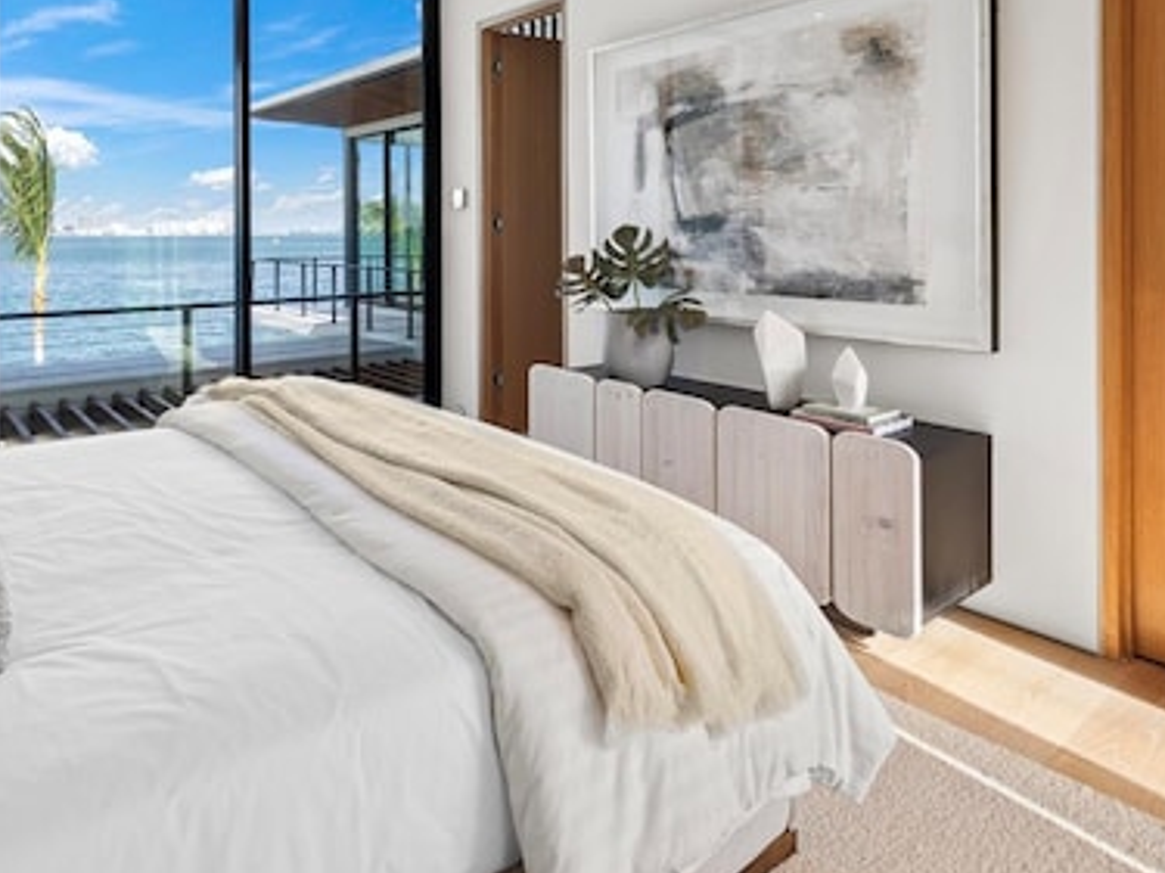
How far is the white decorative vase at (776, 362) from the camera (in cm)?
296.9
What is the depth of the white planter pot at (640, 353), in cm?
342.4
